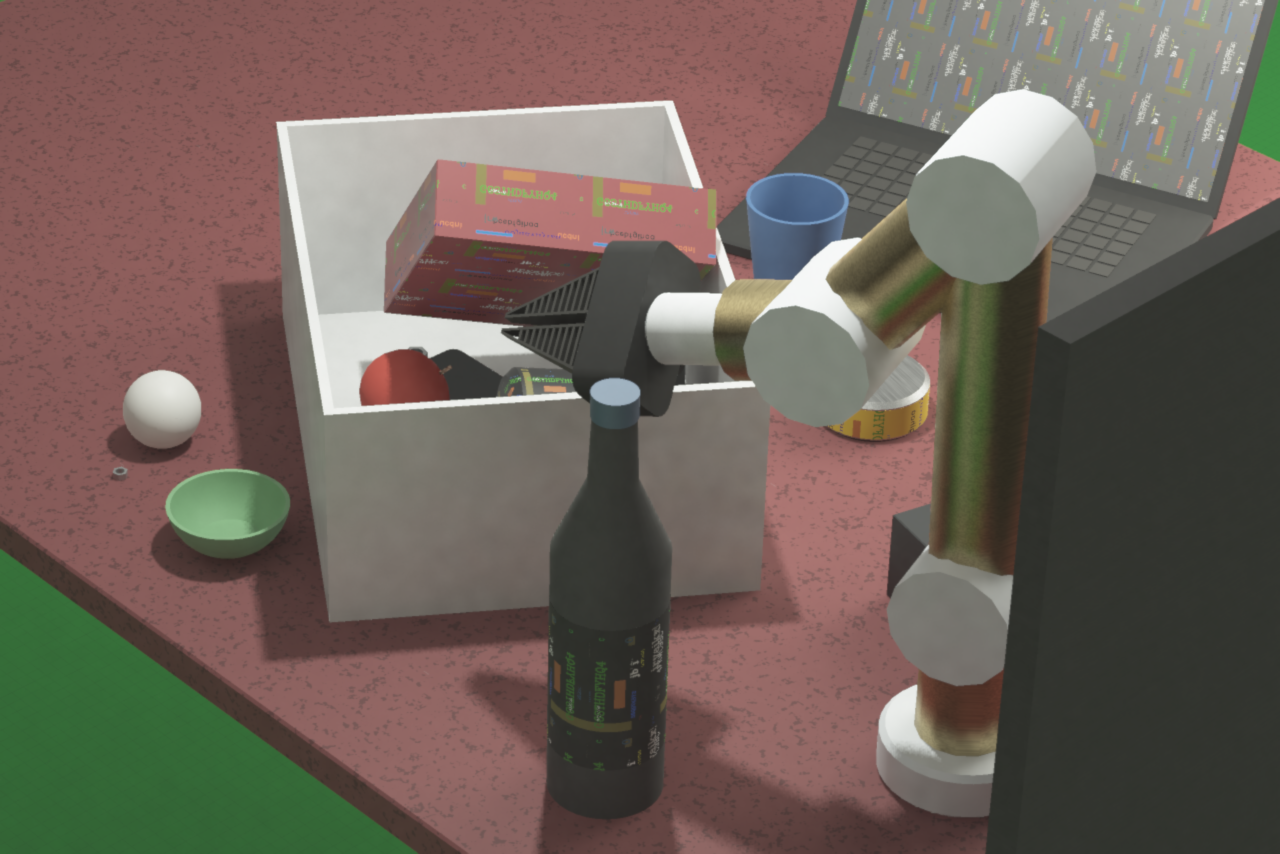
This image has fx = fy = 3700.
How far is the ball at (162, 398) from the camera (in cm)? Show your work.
True span ≈ 5.6 cm
Endpoints: (162, 371), (162, 448)
Span in pixels = 448 - 371 = 77 px
Distance = focal length · true span / span in pixels = 3700 · 5.6 / 77 = 269.1 cm
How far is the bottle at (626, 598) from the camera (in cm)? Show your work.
True span ≈ 7.5 cm
Endpoints: (549, 597), (670, 599)
Span in pixels = √((670 - 549)² + (599 - 597)²) = 121 px
Distance = focal length · true span / span in pixels = 3700 · 7.5 / 121 = 229.3 cm
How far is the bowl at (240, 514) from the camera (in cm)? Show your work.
True span ≈ 8.4 cm
Endpoints: (167, 514), (287, 514)
Span in pixels = 287 - 167 = 120 px
Distance = focal length · true span / span in pixels = 3700 · 8.4 / 120 = 259.0 cm
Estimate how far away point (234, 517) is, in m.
2.623
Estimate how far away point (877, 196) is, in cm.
301.0
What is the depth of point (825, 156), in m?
3.065
